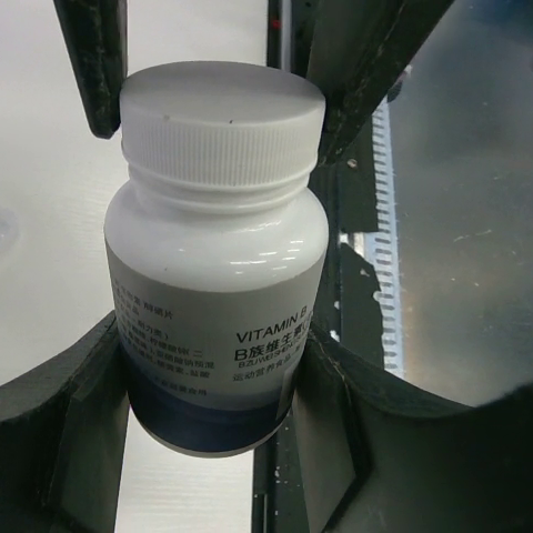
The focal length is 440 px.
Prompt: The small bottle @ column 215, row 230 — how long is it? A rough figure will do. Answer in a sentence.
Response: From one end to the other, the small bottle @ column 215, row 230 is roughly 9 centimeters.

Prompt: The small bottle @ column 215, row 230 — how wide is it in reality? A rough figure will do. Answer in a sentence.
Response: The span of the small bottle @ column 215, row 230 from edge to edge is 5 centimeters.

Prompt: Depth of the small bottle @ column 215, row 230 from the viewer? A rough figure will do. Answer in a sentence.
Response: The small bottle @ column 215, row 230 has a depth from the camera of 8 centimeters.

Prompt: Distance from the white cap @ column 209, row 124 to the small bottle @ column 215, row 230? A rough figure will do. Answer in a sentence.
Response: The vector from the small bottle @ column 215, row 230 to the white cap @ column 209, row 124 has a length of 2 centimeters.

